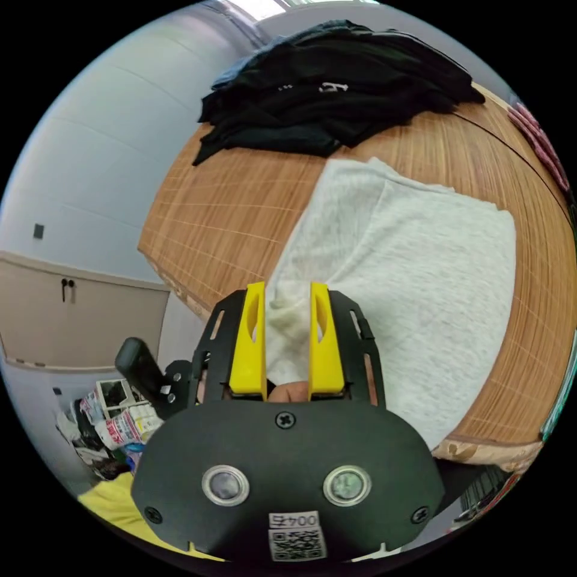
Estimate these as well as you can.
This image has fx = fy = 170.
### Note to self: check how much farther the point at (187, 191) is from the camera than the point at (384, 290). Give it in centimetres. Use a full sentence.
From the viewpoint, the point at (187, 191) is farther than the point at (384, 290) by approximately 35.9 cm.

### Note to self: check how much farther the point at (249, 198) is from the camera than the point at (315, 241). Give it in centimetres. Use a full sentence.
From the viewpoint, the point at (249, 198) is farther than the point at (315, 241) by approximately 14.3 cm.

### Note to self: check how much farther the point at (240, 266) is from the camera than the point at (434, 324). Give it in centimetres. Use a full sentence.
From the viewpoint, the point at (240, 266) is farther than the point at (434, 324) by approximately 17.8 cm.

